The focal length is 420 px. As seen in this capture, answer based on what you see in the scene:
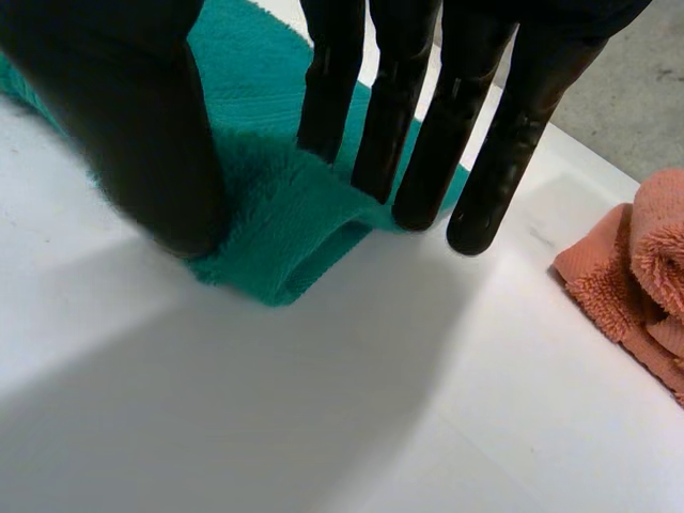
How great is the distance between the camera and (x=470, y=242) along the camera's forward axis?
12.9 cm

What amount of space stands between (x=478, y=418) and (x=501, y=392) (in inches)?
0.62

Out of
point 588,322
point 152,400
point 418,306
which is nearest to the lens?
point 152,400

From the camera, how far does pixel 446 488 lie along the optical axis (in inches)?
4.39

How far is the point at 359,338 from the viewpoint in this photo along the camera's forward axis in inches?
5.23

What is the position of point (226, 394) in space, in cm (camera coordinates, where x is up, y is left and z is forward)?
(-3.5, 2.8, 10.4)

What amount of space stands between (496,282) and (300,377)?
10.5cm

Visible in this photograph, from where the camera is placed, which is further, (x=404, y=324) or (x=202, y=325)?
(x=404, y=324)

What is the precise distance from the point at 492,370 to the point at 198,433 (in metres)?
0.098

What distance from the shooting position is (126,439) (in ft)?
0.295

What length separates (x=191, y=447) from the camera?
9.4 cm

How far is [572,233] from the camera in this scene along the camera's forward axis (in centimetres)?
26.1

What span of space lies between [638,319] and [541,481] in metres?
0.097

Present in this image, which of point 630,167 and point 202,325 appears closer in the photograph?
point 202,325

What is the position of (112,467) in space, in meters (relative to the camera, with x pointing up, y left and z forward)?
(-0.044, 0.046, 0.086)

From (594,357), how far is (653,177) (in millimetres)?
185

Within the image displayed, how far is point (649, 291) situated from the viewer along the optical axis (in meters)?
0.165

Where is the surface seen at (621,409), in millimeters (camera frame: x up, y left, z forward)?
(-59, -106, 155)

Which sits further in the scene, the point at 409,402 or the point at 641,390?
the point at 641,390

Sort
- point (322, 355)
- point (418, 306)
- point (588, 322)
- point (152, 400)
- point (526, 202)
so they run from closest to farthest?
point (152, 400), point (322, 355), point (418, 306), point (588, 322), point (526, 202)

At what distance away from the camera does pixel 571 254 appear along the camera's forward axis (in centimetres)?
19.7

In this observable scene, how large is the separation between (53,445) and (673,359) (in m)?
0.213

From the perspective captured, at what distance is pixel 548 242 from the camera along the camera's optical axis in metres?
0.234
